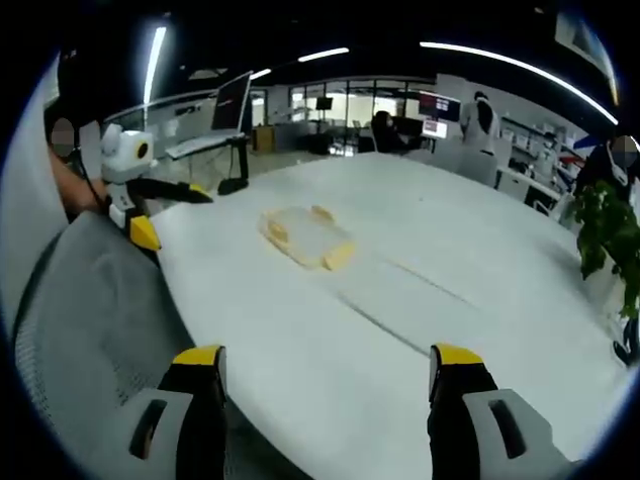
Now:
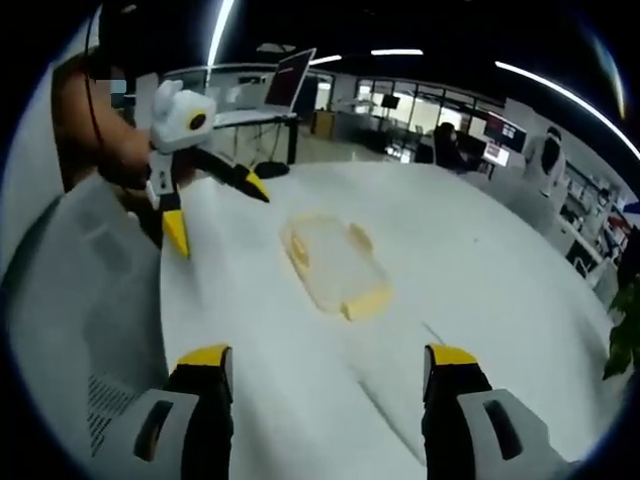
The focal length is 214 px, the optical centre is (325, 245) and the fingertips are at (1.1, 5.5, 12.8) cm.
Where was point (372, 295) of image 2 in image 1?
[342, 250]
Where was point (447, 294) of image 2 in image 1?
[406, 240]
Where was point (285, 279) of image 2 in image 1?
[269, 256]
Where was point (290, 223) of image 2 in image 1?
[265, 217]
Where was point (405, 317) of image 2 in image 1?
[375, 260]
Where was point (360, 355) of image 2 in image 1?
[345, 290]
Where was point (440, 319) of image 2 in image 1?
[405, 257]
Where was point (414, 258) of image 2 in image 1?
[370, 220]
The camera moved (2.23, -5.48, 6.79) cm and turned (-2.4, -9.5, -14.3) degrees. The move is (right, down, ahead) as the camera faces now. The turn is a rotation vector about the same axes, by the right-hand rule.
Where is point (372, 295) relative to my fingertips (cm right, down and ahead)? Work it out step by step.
In image 1: (342, 250)
Lens distortion: small
Corrected for the turn = (342, 250) rotated by (2.4, 9.5, 14.3) degrees = (377, 250)
Parallax in y = 250 - 295 = -45 px
Pixels from centre = 250 - 245 = 5 px
Depth = (focal length · move down - pixels from centre · move ahead) / parallax = (214 · (-5.48) - 5 · 6.79) / (-45) = (-1172.72 - 33.95) / (-45) = -1206.67 / (-45) = 26.8 cm
Right of the camera ≈ 6.0 cm
Down from the camera ≈ 6.5 cm
Offset = (right, down, depth) - fingertips = (6.0, 6.5, 26.8) - (1.1, 5.5, 12.8) = (4.9, 1.0, 14.0) cm
If I closed now, would that point be between the fingertips? no
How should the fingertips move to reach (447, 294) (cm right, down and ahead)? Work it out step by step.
In image 1: (406, 240)
Lens distortion: too large to triangulate
Depth by eye ≈ 27.3 cm
Right of the camera ≈ 17.9 cm
Down from the camera ≈ 7.3 cm
Offset = (right, down, depth) - fingertips = (17.9, 7.3, 27.3) - (1.1, 5.5, 12.8) = (16.8, 1.8, 14.5) cm
If I closed now, would that point be between the fingertips? no
